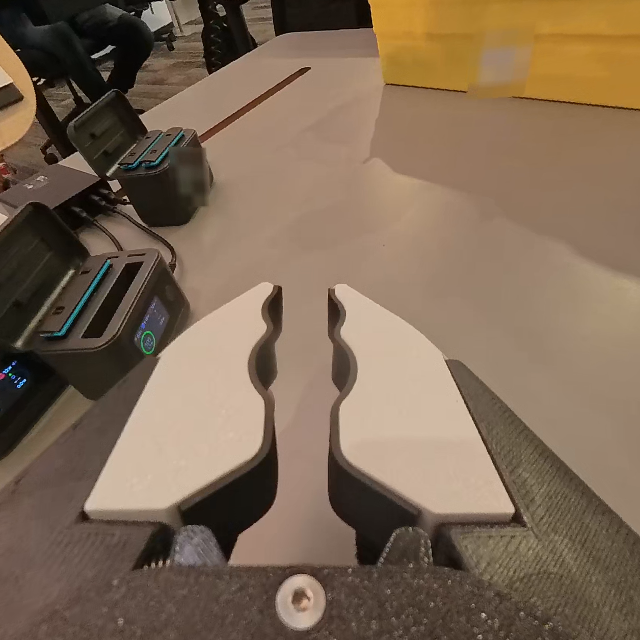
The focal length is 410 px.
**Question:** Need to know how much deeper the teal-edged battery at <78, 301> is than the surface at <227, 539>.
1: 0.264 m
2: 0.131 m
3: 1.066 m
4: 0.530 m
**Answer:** 2

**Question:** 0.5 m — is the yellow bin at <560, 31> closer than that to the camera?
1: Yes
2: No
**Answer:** 1

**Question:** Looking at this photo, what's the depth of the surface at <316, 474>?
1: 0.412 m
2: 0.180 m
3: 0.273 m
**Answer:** 2

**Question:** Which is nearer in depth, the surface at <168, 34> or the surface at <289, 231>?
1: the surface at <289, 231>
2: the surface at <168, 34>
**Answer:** 1

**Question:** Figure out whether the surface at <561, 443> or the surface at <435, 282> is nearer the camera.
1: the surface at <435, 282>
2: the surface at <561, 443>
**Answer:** 2

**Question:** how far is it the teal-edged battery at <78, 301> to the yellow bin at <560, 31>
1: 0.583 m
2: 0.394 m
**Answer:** 2

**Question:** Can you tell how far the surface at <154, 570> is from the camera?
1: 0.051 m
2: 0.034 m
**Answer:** 1

